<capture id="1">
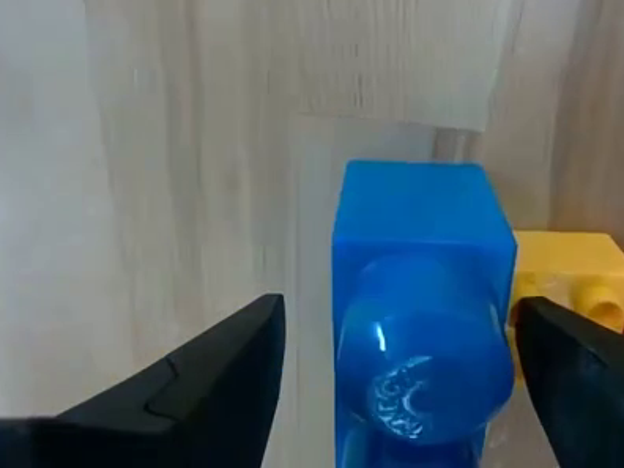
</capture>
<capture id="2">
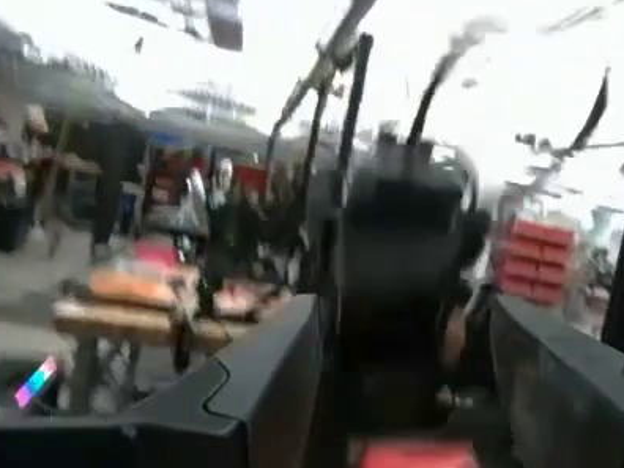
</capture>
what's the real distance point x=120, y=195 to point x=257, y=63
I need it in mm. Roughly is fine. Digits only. 1920
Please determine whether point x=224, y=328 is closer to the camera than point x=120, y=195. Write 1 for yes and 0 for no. 1
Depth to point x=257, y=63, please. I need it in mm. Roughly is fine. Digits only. 5098
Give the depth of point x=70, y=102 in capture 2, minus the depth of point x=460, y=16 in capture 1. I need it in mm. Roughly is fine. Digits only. 5171
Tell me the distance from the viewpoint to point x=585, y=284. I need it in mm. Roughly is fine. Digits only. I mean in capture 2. 4964
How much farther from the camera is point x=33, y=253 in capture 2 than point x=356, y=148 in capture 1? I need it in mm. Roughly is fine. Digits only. 5549
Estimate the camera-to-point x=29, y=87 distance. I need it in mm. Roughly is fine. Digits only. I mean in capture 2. 5239
